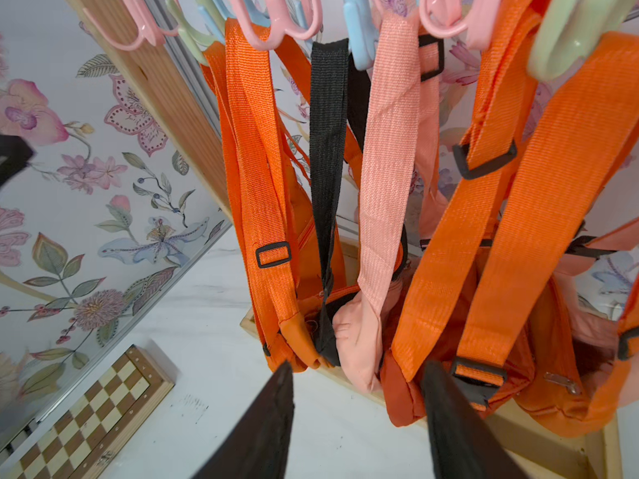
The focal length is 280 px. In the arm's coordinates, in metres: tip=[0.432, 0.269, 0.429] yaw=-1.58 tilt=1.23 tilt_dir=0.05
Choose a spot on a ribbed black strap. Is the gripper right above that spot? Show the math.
Ribbed black strap: at (330, 55)
Where the gripper would land: (400, 476)
Offset right in the picture ≈ -0.016 m
Offset up in the picture ≈ 0.180 m
Picture right, in the arm's axes = (cos(yaw), sin(yaw)) = (cos(-1.58), sin(-1.58)) = (-0.009, -1.000)
Picture up, in the arm's axes = (-sin(yaw), cos(yaw)) = (1.000, -0.009)
Move = offset right × picture right + offset up × picture up = -0.016 × (-0.009, -1.000) + 0.180 × (1.000, -0.009) = (0.180, 0.014) m
Goal = tip + move = (0.432, 0.269) + (0.180, 0.014) = (0.612, 0.283) m
Length of the move = √(0.180² + 0.014²) = 0.181 m
Lined up (within 0.02 m)? 0.181 ≥ 0.02, so no
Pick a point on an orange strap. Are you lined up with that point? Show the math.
Orange strap: at (506, 88)
Where the gripper would land: (400, 476)
Offset right in the picture ≈ 0.073 m
Offset up in the picture ≈ 0.102 m
Picture right, in the arm's axes = (cos(yaw), sin(yaw)) = (cos(-1.58), sin(-1.58)) = (-0.009, -1.000)
Picture up, in the arm's axes = (-sin(yaw), cos(yaw)) = (1.000, -0.009)
Move = offset right × picture right + offset up × picture up = 0.073 × (-0.009, -1.000) + 0.102 × (1.000, -0.009) = (0.101, -0.074) m
Goal = tip + move = (0.432, 0.269) + (0.101, -0.074) = (0.533, 0.195) m
Length of the move = √(0.101² + (-0.074)²) = 0.125 m
Lined up (within 0.02 m)? 0.125 ≥ 0.02, so no
